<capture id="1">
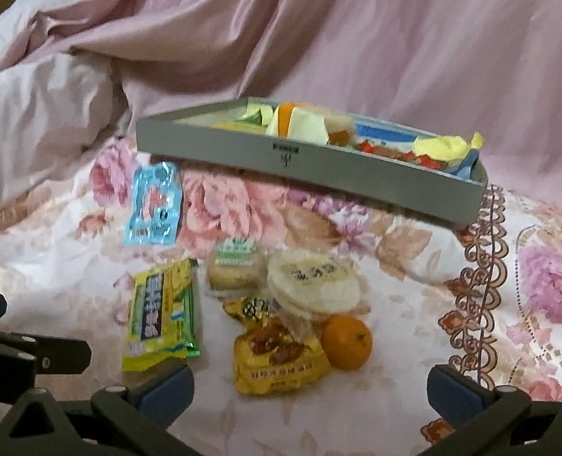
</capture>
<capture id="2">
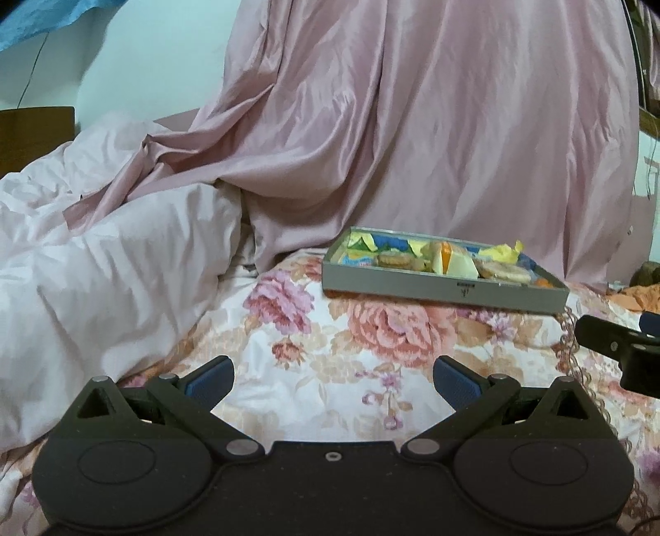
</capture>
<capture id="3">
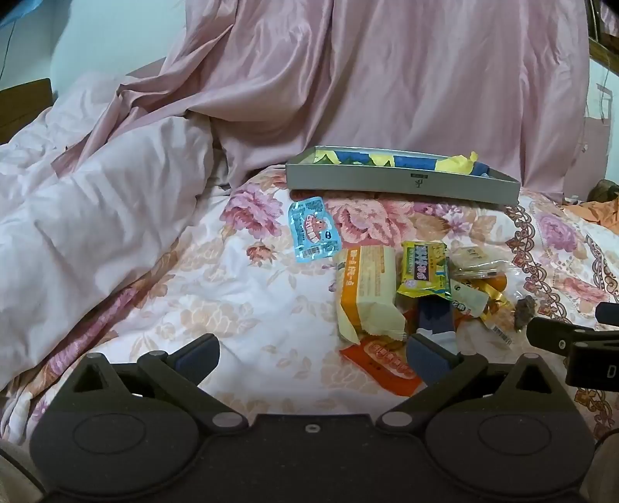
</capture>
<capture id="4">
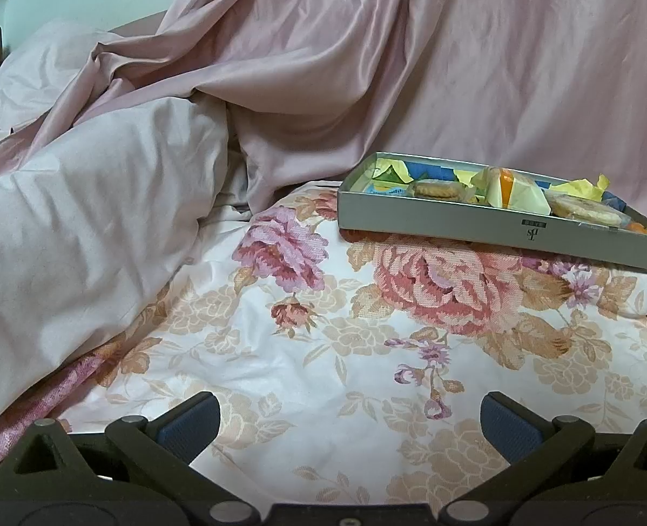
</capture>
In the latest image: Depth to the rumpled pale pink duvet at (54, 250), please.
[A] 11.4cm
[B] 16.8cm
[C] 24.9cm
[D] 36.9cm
C
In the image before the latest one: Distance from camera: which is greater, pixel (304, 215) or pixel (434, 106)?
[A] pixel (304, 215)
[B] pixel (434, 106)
B
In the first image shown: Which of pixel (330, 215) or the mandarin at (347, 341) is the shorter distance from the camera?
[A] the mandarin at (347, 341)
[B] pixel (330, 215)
A
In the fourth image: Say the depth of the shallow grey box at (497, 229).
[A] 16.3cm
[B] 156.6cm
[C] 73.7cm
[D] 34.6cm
D
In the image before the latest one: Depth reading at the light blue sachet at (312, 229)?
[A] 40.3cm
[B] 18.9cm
A
